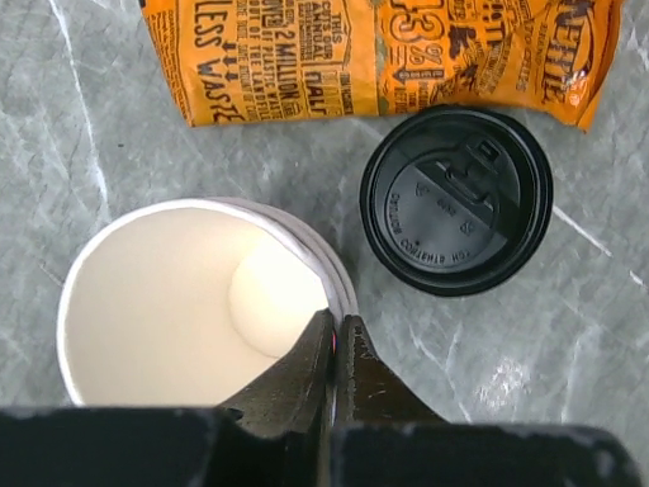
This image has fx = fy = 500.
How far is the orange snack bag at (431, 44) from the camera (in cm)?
25.5
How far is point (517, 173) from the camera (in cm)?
24.9
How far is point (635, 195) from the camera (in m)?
0.275
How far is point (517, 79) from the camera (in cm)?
24.9
